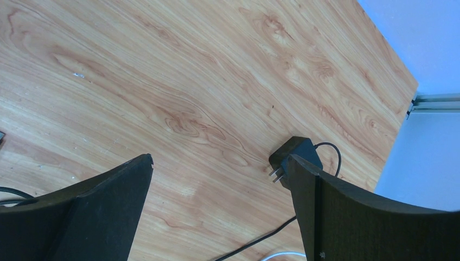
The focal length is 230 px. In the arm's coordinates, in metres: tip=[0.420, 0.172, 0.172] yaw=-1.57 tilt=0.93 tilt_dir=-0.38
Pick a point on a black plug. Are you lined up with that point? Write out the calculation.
Black plug: at (299, 146)
Spot straight below the gripper: (169, 143)
Offset right in the image ~ 0.175 m
Offset up in the image ~ -0.009 m
Image right, in the arm's axes = (cos(yaw), sin(yaw)) = (cos(-1.57), sin(-1.57)) = (0.001, -1.000)
Image up, in the arm's axes = (-sin(yaw), cos(yaw)) = (1.000, 0.001)
Move = offset right * image right + offset up * image up = 0.175 * (0.001, -1.000) + (-0.009) * (1.000, 0.001) = (-0.009, -0.175) m
Goal = tip + move = (0.420, 0.172) + (-0.009, -0.175) = (0.411, -0.003) m
Length of the move = sqrt((-0.009)**2 + (-0.175)**2) = 0.175 m
Lined up (within 0.02 m)? 0.175 >= 0.02, so no
